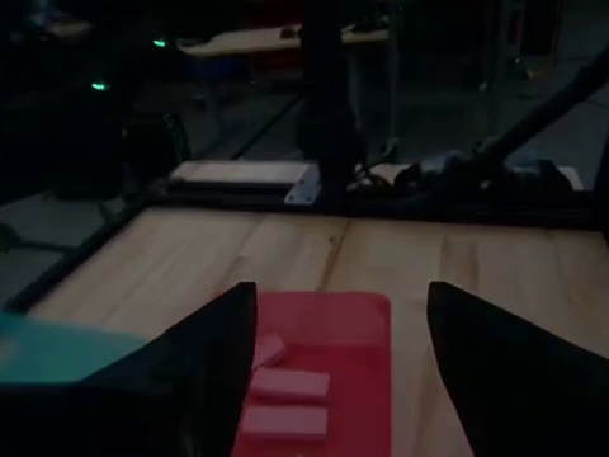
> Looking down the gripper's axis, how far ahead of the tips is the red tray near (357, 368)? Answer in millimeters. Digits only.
243
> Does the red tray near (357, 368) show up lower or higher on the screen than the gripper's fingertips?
Lower.
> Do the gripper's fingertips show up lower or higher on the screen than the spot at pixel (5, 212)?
Lower.
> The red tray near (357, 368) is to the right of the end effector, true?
Yes.
